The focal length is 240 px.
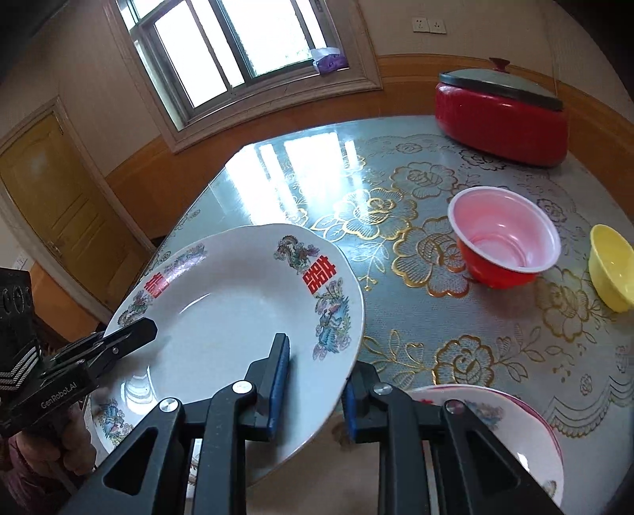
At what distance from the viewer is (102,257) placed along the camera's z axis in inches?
67.30

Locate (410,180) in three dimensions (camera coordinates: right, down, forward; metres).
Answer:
(0.151, -0.146, 0.331)

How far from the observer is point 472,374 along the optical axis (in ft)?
0.494

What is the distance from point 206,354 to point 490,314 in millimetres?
236

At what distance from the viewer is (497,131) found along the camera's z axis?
276 millimetres

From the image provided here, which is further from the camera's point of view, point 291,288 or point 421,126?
point 421,126

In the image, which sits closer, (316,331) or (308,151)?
(316,331)

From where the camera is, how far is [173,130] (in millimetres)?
1244

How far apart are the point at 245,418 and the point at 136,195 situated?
2.436 meters

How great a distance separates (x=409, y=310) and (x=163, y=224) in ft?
7.833

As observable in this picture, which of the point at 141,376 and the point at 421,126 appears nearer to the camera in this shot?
the point at 141,376

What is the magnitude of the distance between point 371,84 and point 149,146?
1.588 m

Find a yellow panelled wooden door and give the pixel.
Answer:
(55, 206)

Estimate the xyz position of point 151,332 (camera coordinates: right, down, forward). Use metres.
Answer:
(-0.118, 0.041, 0.148)

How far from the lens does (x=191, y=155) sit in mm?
1385

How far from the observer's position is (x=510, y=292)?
0.178m

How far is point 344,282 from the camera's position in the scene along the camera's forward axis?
0.124m

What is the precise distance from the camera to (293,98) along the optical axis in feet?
3.356
